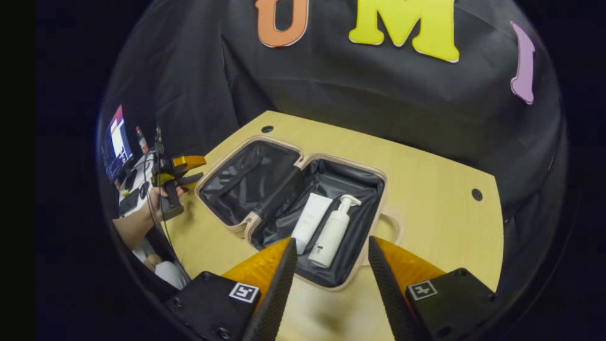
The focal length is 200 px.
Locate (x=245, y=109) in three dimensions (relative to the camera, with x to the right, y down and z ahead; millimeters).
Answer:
(-272, -320, 873)

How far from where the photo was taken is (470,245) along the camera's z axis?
0.330 meters

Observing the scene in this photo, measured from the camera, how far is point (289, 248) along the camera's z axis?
0.443ft

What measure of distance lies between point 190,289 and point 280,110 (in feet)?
2.927

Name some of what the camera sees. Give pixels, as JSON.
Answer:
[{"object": "white pump bottle", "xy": [333, 231]}, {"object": "white tube", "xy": [310, 220]}, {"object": "yellow wood-grain table", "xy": [442, 200]}, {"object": "pale pink suitcase", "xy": [361, 258]}]

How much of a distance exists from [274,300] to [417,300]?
68mm

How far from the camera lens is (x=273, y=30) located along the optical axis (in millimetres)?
582

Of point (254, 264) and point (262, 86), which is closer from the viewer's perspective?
point (254, 264)

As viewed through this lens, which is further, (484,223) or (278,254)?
(484,223)

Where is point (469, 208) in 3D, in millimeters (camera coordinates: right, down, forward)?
(452, 122, 408)

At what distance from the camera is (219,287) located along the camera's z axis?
0.244 ft

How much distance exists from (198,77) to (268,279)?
970 mm

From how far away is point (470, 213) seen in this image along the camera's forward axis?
395 millimetres

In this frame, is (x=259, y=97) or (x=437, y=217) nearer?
(x=437, y=217)

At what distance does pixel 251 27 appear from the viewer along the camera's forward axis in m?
0.589

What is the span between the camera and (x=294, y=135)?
0.733 m

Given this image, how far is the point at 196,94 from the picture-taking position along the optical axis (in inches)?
31.71

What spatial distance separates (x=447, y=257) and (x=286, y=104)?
2.782ft
